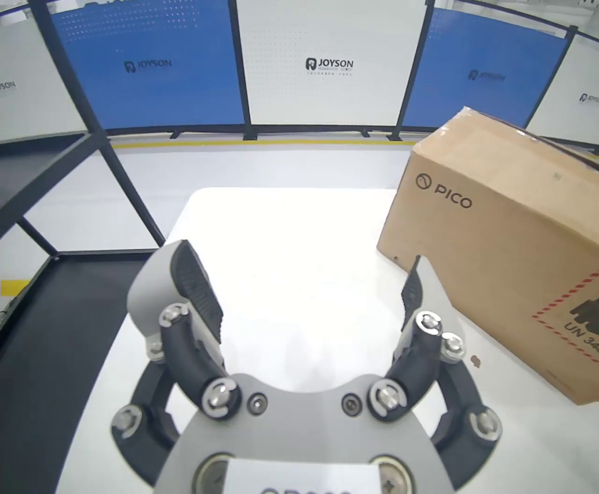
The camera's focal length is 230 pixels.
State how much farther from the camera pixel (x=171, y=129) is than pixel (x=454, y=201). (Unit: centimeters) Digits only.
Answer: 182
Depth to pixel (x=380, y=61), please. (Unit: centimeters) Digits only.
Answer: 184
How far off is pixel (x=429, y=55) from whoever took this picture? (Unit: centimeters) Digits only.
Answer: 182
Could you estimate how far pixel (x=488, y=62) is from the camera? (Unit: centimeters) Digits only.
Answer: 186
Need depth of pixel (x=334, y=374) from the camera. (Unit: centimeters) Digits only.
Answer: 24
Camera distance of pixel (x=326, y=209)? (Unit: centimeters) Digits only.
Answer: 43
